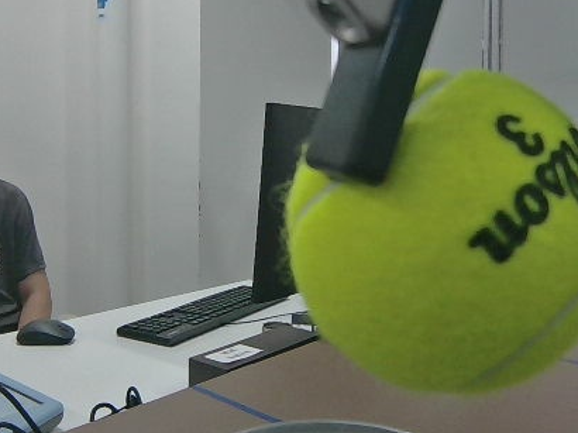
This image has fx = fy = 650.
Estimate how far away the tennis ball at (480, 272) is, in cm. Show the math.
Physical size ≈ 5.2 cm
Endpoints: (395, 153), (547, 365)
Size in pixels = √((547 - 395)² + (365 - 153)²) = 261 px
Distance from the camera = focal length · physical size / size in pixels = 650 · 5.2 / 261 = 13.0 cm
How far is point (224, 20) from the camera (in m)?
2.466
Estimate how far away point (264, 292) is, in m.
1.038
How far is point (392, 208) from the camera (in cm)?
12.2
